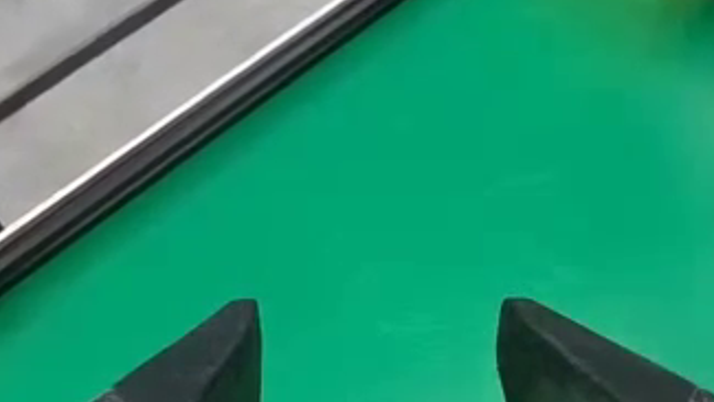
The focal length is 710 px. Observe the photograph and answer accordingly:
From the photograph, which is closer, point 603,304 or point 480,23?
point 603,304

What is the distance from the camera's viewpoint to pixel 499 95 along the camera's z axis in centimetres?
48.7

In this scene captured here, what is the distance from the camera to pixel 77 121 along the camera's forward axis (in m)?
2.003

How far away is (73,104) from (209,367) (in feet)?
7.097

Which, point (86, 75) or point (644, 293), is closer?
point (644, 293)

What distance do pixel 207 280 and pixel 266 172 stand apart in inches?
3.38

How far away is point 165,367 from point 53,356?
0.337 m

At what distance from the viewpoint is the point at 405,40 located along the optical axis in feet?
1.745

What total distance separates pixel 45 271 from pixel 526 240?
28.3 centimetres

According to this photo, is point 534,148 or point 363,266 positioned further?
point 534,148

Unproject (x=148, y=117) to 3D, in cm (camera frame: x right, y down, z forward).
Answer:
(-59.2, -23.6, 198.8)

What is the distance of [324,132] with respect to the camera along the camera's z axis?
1.562 ft

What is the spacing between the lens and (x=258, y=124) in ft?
1.591

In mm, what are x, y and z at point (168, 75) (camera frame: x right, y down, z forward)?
(-565, -373, 2103)

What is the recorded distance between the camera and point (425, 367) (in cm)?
36.4

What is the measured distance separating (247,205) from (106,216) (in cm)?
8.9

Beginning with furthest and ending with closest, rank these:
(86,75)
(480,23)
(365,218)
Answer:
(86,75) → (480,23) → (365,218)

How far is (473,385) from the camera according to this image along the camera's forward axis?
356 mm

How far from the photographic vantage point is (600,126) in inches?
18.21

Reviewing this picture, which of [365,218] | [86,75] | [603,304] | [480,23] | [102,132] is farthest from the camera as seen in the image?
[86,75]

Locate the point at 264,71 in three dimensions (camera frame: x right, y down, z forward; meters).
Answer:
(-0.065, -0.090, 0.496)

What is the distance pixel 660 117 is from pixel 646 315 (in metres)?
0.150

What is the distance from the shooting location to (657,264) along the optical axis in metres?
0.394
